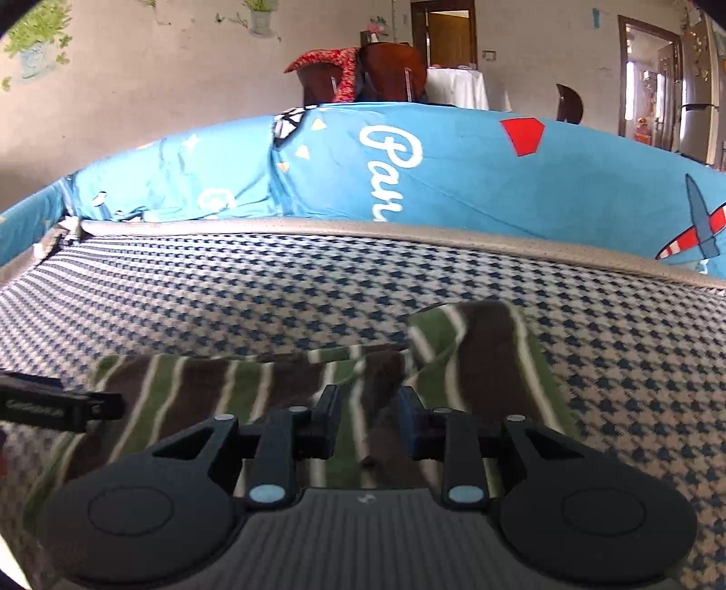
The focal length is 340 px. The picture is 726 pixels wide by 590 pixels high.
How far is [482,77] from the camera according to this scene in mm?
1445

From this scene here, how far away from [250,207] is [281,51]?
67.48 inches

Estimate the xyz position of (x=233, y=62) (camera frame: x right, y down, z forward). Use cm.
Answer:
(-68.5, -130.2, 128.2)

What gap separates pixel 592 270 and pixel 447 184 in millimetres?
215

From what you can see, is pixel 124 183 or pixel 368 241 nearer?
pixel 368 241

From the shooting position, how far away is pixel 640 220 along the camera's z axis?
33.0cm

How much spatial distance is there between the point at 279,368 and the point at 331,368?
41 mm

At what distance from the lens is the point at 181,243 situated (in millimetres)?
474

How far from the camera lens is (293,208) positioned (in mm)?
470

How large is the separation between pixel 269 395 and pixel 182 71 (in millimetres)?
1670

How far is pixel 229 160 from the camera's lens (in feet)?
1.563

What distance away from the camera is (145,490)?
0.161 feet

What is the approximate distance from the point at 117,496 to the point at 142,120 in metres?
1.632

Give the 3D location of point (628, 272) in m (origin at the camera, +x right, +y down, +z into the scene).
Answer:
(0.336, -0.055, 0.335)

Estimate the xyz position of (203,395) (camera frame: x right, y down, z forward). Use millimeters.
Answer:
(-123, 61, 231)

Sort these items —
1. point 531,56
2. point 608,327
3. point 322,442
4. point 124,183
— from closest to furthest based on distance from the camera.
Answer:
point 322,442, point 608,327, point 124,183, point 531,56

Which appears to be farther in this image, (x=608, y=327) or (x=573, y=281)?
(x=573, y=281)

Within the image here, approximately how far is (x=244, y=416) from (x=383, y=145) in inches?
14.46

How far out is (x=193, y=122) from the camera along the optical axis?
4.155 ft

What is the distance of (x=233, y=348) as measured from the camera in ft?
0.929

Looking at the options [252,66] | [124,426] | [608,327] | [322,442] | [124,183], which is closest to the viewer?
[322,442]

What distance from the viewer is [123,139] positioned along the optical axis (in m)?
1.020

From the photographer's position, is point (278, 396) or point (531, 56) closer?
point (278, 396)
